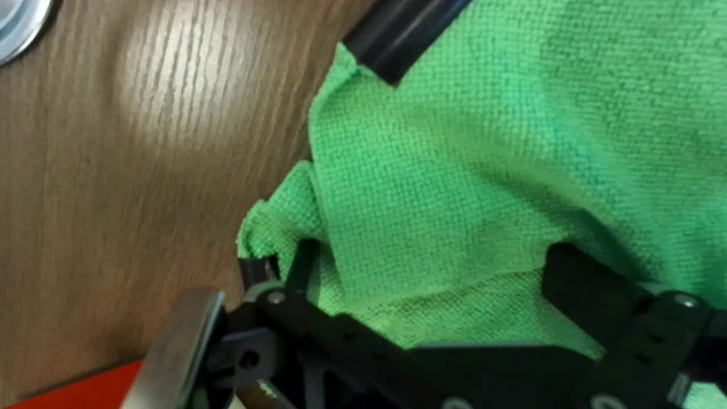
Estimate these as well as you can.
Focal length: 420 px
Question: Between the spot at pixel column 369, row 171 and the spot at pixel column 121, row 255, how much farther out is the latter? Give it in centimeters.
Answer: 3.1 cm.

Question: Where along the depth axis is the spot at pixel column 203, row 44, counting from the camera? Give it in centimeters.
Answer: 13.2 cm.

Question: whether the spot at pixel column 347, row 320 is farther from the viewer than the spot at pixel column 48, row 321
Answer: No.

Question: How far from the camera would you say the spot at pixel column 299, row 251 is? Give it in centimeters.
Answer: 14.1 cm.

